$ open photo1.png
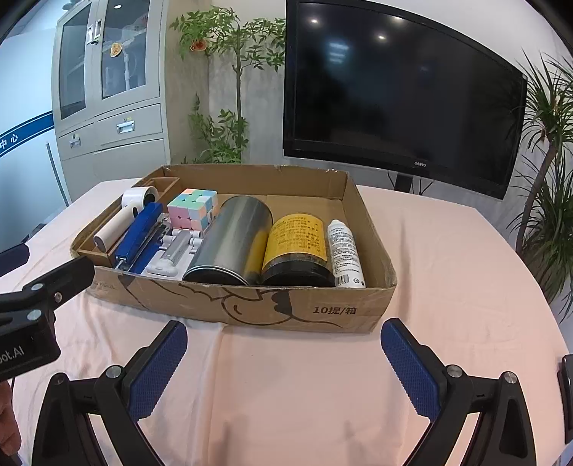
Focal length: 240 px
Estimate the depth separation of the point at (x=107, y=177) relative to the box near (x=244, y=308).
Around 24.5in
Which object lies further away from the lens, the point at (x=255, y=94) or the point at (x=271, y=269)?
The point at (x=255, y=94)
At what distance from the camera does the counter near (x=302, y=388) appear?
Around 7.7in
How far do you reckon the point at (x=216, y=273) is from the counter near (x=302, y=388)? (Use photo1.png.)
Around 5.7in
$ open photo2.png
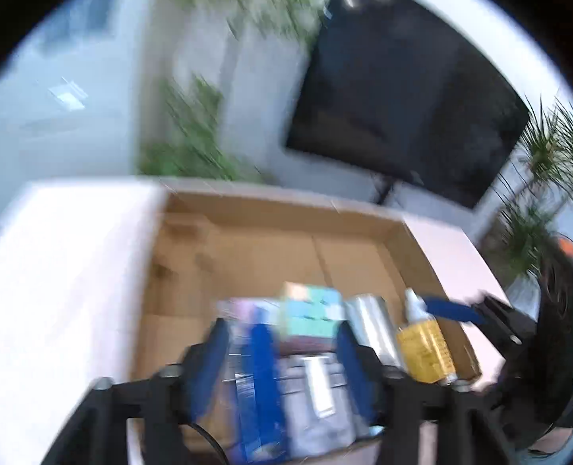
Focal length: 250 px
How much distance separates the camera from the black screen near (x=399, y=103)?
Around 25.7in
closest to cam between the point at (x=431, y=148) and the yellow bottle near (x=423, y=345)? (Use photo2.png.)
The yellow bottle near (x=423, y=345)
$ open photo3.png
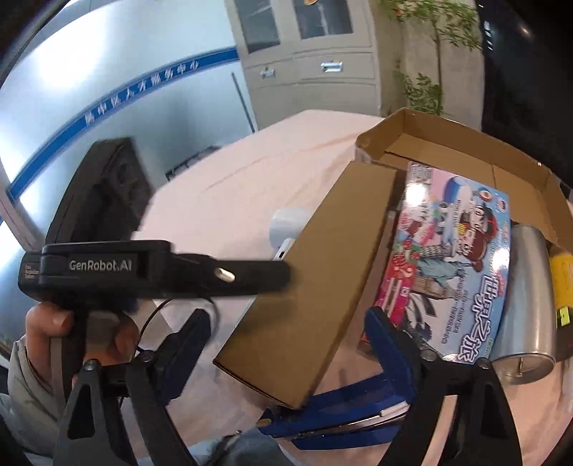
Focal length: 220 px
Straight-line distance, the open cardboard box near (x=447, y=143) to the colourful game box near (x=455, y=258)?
Around 19.3in
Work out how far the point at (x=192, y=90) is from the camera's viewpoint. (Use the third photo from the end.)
Around 33.0in
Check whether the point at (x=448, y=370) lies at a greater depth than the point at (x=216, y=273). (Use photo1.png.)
No
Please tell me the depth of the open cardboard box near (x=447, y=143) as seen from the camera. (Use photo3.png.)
Around 17.9in
